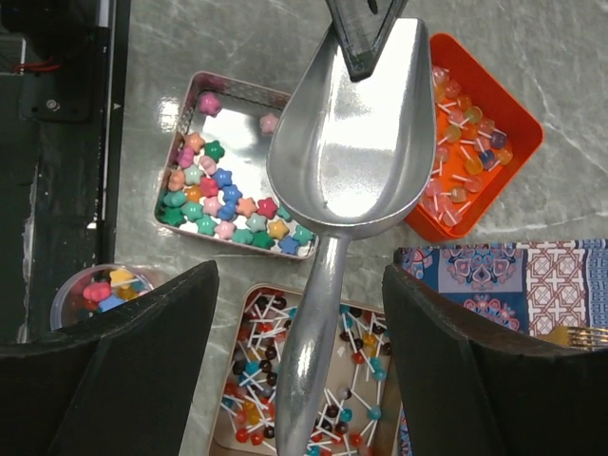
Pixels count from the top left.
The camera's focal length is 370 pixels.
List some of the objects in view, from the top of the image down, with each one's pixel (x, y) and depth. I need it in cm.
star-shaped candy: [209, 104]; 42.8 cm
star-shaped candy: [268, 123]; 43.8 cm
metal tray: [237, 127]; 43.8 cm
orange plastic container: [524, 133]; 45.9 cm
star-shaped candy: [193, 174]; 41.5 cm
star-shaped candy: [222, 178]; 42.0 cm
star-shaped candy: [209, 187]; 41.3 cm
star-shaped candy: [212, 205]; 41.3 cm
star-shaped candy: [268, 208]; 42.4 cm
star-shaped candy: [192, 211]; 41.2 cm
star-shaped candy: [256, 222]; 41.9 cm
star-shaped candy: [206, 225]; 41.2 cm
star-shaped candy: [277, 229]; 42.2 cm
star-shaped candy: [225, 230]; 41.1 cm
star-shaped candy: [302, 235]; 42.6 cm
star-shaped candy: [240, 236]; 41.1 cm
star-shaped candy: [289, 245]; 41.9 cm
clear plastic cup: [69, 307]; 33.8 cm
gold fork: [582, 337]; 47.8 cm

